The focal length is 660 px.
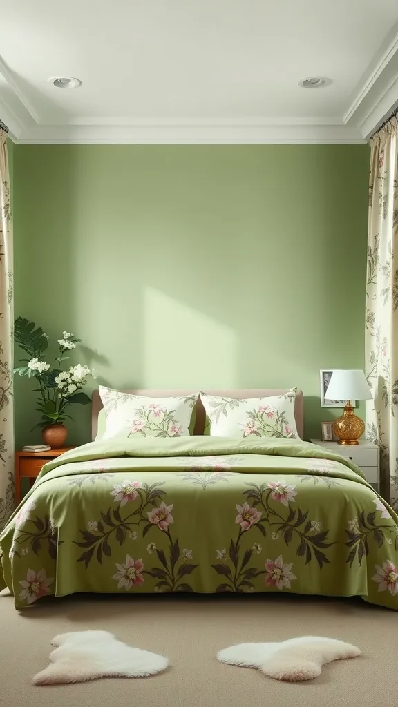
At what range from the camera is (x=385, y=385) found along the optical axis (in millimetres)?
4562

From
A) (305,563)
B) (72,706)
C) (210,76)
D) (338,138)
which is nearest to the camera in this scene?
(72,706)

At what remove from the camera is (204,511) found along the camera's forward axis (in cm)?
304

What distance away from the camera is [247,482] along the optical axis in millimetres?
3127

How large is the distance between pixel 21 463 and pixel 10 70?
2592mm

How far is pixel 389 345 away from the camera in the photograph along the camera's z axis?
441cm

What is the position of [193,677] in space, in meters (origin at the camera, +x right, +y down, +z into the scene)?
(-0.02, 1.14, 2.32)

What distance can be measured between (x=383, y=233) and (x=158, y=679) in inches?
134

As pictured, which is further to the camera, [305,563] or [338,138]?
[338,138]

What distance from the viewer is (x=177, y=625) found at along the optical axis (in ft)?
9.15

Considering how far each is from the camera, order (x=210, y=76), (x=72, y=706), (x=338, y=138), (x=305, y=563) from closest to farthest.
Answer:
1. (x=72, y=706)
2. (x=305, y=563)
3. (x=210, y=76)
4. (x=338, y=138)

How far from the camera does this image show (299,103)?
15.4 ft

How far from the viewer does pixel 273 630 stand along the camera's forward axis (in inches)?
107

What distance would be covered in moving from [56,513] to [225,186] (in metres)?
3.02

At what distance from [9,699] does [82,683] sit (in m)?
0.25

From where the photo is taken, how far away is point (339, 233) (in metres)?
5.11

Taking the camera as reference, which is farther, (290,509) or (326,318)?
(326,318)

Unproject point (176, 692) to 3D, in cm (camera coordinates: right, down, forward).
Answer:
(-8, 114, 221)

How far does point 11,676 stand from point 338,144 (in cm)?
428

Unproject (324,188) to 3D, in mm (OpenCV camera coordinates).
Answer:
(970, -1274, 5109)

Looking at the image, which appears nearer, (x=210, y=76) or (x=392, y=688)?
(x=392, y=688)

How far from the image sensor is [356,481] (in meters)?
3.23

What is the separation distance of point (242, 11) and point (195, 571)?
2816mm
